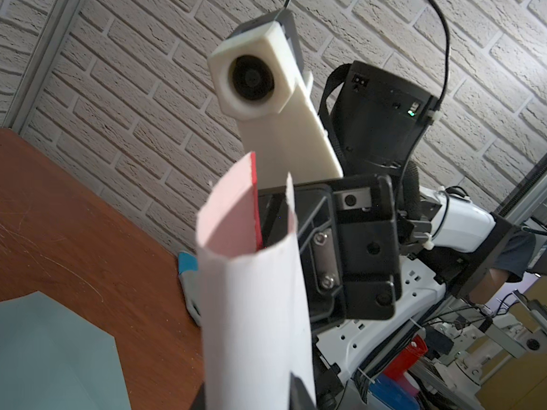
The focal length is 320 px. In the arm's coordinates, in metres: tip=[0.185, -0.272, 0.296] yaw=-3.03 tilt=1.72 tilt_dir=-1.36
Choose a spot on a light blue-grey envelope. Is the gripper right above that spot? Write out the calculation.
Light blue-grey envelope: pixel (20, 362)
Going straight down, the gripper lands: below the picture
Gap right in the picture ≈ -0.117 m
Gap up in the picture ≈ 0.219 m
Picture right, in the arm's axes = (cos(yaw), sin(yaw)) = (cos(-3.03), sin(-3.03)) = (-0.994, -0.111)
Picture up, in the arm's axes = (-sin(yaw), cos(yaw)) = (0.111, -0.994)
Move = gap right × picture right + gap up × picture up = -0.117 × (-0.994, -0.111) + 0.219 × (0.111, -0.994) = (0.141, -0.205) m
Target = tip + move = (0.185, -0.272) + (0.141, -0.205) = (0.326, -0.477) m
Distance to move = √(0.141² + (-0.205)²) = 0.249 m
Lined up (within 0.02 m)? 0.249 ≥ 0.02, so no
